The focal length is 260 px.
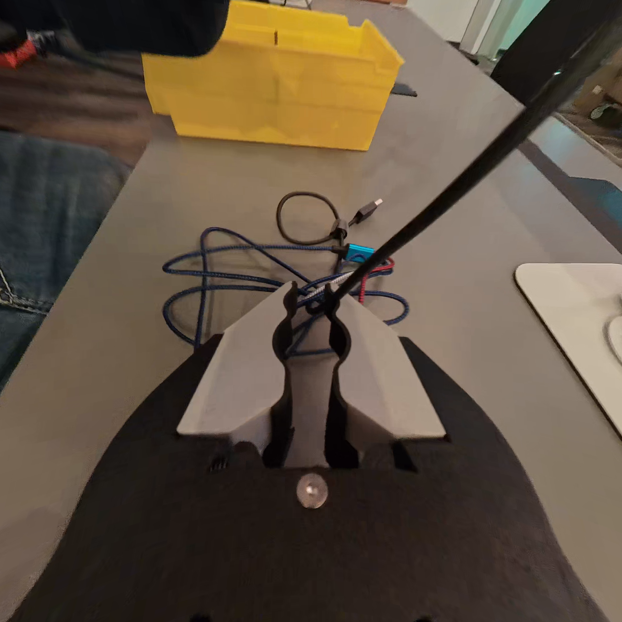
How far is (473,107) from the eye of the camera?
556 millimetres

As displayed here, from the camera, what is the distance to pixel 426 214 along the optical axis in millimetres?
77

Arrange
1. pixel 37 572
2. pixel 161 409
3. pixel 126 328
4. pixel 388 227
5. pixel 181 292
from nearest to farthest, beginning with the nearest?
1. pixel 161 409
2. pixel 37 572
3. pixel 126 328
4. pixel 181 292
5. pixel 388 227

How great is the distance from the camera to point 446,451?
2.36 inches

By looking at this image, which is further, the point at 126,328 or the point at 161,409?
the point at 126,328

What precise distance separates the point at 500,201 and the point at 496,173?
0.08 metres

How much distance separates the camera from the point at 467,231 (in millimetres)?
306

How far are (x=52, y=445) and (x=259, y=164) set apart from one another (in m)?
0.34

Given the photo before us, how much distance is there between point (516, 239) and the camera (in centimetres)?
30.8

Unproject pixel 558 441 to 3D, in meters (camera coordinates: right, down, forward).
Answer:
(0.172, 0.091, 0.182)

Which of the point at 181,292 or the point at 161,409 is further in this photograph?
the point at 181,292

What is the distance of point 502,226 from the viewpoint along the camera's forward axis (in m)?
0.32

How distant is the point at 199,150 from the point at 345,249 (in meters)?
0.25

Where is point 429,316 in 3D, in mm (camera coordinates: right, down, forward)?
(105, 5, 230)

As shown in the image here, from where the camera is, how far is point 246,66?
28.7 cm

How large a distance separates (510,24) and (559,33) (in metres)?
4.40

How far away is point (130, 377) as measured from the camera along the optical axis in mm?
174

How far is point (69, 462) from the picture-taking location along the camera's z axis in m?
0.14

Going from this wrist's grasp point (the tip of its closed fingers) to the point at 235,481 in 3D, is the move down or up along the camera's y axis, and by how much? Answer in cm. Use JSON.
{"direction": "down", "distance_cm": 4.8}

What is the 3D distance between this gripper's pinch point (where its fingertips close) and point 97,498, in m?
0.12

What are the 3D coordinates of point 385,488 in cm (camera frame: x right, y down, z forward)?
(1.4, 3.4, 5.0)

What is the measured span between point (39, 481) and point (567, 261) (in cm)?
48.4

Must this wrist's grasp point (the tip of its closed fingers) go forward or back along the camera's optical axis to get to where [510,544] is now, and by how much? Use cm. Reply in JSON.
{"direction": "back", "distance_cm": 10.9}

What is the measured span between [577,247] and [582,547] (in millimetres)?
312

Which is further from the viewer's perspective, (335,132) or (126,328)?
(335,132)

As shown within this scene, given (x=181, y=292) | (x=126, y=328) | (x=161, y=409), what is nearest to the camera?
(x=161, y=409)

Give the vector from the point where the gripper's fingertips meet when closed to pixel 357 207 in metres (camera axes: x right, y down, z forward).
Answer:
(0.055, -0.108, 0.156)
